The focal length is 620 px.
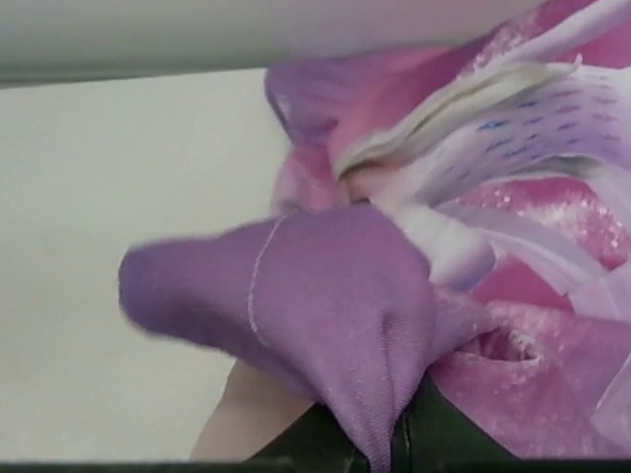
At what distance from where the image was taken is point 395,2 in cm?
63.5

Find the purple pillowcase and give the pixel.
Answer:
[352, 306]

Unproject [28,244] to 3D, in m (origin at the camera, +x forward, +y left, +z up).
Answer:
(0.650, 0.284, -0.009)

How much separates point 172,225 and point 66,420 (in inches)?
7.75

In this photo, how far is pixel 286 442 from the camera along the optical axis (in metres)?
0.086

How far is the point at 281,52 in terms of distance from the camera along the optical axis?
2.397 ft

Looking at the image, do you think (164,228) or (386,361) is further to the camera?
(164,228)

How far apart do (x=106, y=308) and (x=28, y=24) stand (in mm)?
407

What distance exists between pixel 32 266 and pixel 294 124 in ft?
0.957

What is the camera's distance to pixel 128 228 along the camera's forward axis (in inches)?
24.71

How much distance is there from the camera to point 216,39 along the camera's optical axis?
738 millimetres

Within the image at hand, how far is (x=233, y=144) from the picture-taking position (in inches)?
25.65

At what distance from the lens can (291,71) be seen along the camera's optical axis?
665 mm

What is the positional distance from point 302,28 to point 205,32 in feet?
0.382

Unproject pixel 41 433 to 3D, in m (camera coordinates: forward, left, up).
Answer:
(0.533, 0.227, -0.165)

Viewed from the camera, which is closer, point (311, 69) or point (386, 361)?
point (386, 361)

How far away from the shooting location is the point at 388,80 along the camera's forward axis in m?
0.615
